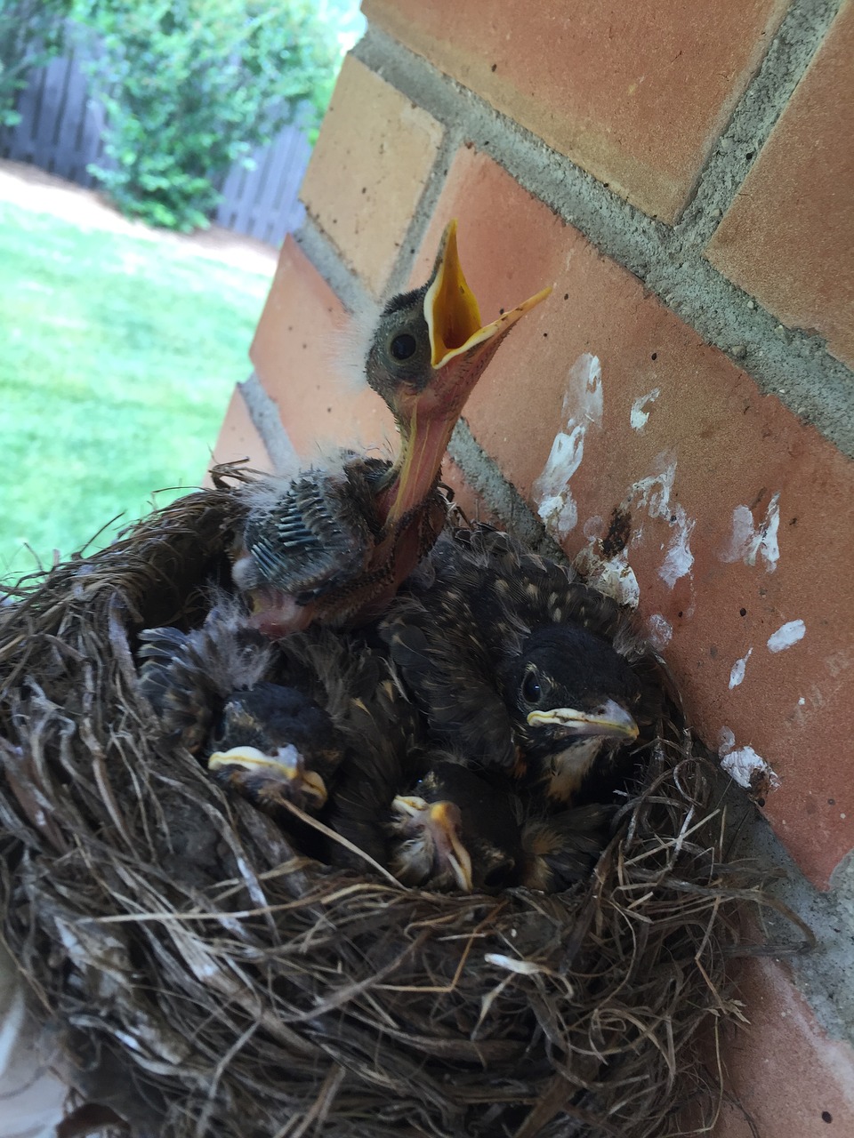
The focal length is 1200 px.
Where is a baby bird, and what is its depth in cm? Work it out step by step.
Position in the image: (362, 495)
Edge pixels: (280, 635), (455, 222)
Size in pixels = √((455 − 280)² + (635 − 222)²) = 449 px
True size ≈ 10.5 cm
Depth = focal length × true size / size in pixels = 1200 × 10.5 / 449 = 28.1 cm
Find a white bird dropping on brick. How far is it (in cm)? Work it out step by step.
Position in the image: (569, 445)
Edge pixels: (551, 532), (590, 354)
Size in pixels = √((590 − 551)² + (532 − 354)²) = 182 px
True size ≈ 4.7 cm
Depth = focal length × true size / size in pixels = 1200 × 4.7 / 182 = 31.0 cm
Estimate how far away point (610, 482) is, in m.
0.295
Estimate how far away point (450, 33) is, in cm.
36.4
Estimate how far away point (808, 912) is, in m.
0.240
